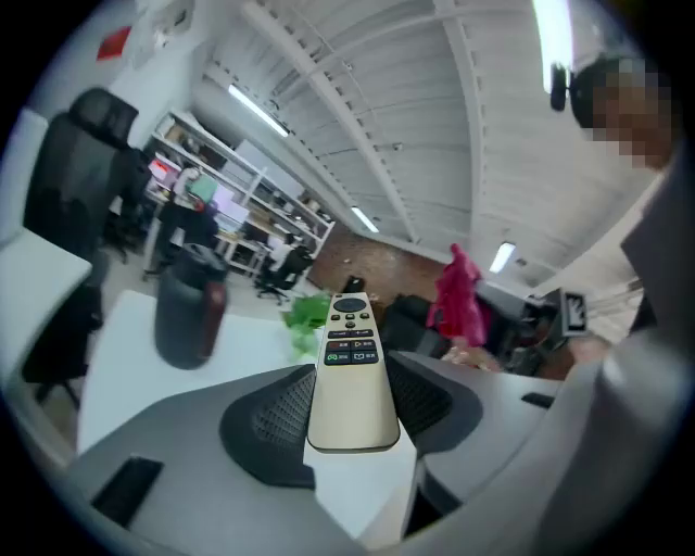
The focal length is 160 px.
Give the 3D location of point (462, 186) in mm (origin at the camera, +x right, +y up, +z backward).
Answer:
(1609, 1275, -1921)

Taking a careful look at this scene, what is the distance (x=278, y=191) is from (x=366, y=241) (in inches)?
126.40

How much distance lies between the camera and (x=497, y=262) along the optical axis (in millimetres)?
2428

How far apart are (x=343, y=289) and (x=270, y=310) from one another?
2.76 meters

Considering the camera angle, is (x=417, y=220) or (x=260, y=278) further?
(x=417, y=220)

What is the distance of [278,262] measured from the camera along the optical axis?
2.56 meters

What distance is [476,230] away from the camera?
245.2 centimetres

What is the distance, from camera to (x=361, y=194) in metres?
3.76

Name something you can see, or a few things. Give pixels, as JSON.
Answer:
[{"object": "remote", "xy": [353, 369]}]

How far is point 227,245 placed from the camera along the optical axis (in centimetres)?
272.0

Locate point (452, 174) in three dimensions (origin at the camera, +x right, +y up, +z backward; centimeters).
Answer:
(139.8, 137.8, -182.5)

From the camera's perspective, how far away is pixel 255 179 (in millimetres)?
2357

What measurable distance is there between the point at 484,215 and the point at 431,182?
39.75 inches

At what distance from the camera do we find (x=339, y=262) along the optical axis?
18.438 feet

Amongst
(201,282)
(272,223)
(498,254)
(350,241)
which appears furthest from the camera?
(350,241)

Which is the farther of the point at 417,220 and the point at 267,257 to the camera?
the point at 417,220

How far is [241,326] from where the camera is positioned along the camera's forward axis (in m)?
0.43

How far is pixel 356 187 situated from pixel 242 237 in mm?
2689
